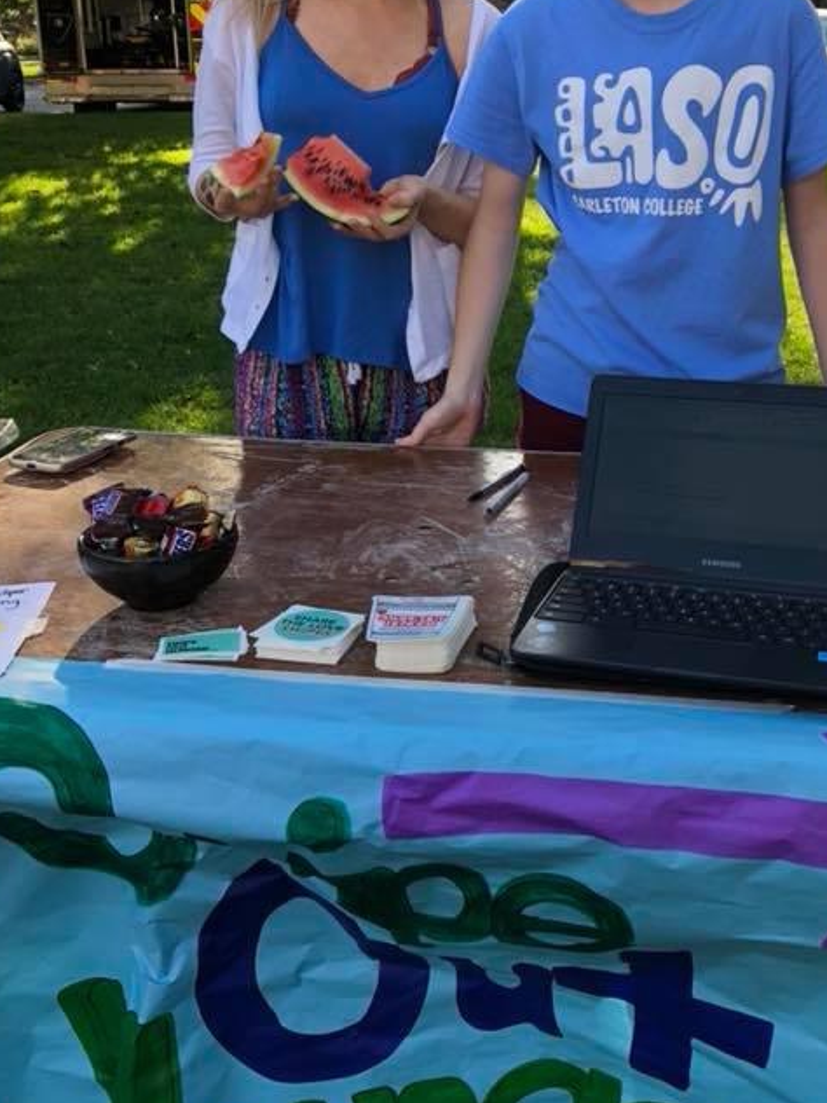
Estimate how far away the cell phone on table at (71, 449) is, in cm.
264.6
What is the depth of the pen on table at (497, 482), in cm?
241.0
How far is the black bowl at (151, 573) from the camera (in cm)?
190.6
